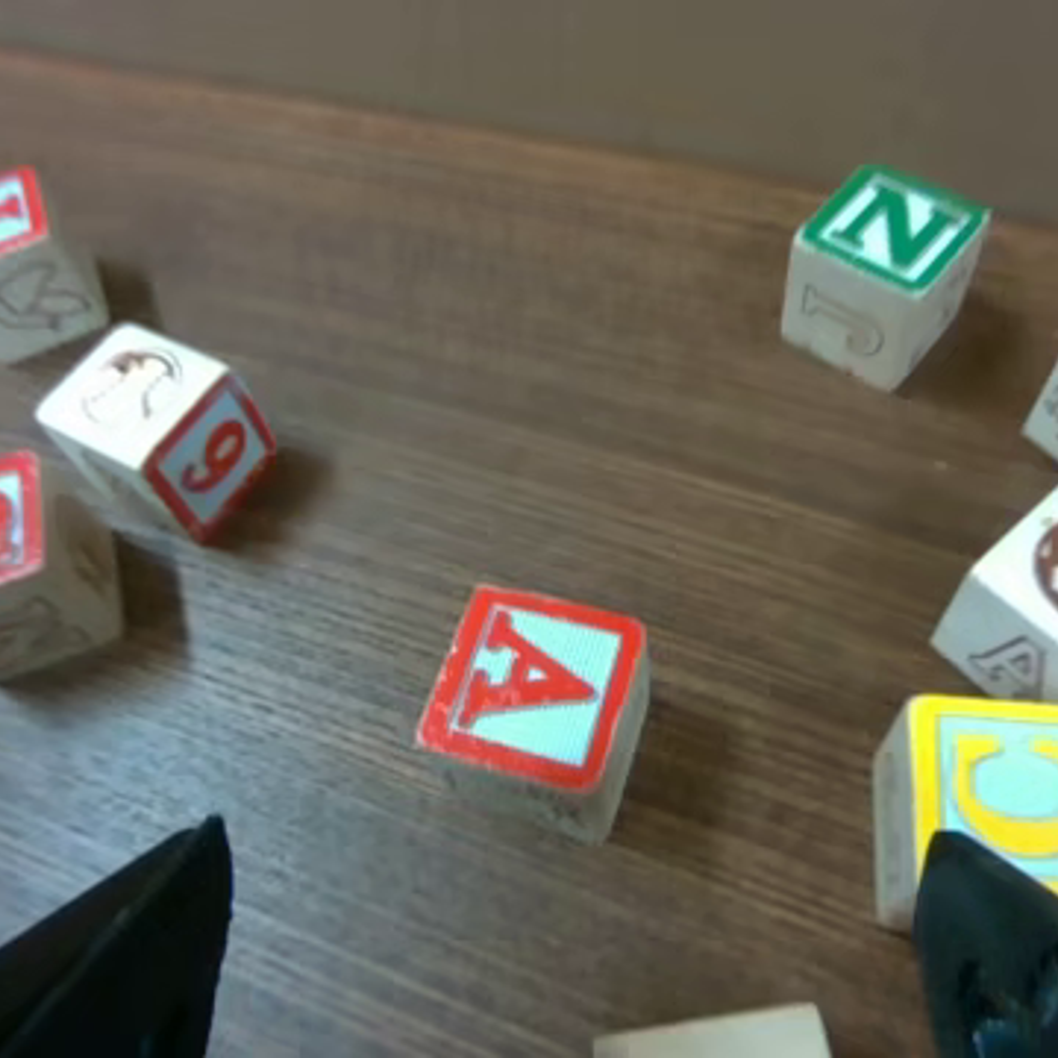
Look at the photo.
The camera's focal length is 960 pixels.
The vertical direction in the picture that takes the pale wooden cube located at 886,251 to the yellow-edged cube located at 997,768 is down.
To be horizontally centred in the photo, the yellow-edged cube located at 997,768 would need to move left.
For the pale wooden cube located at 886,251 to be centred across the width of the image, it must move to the left.
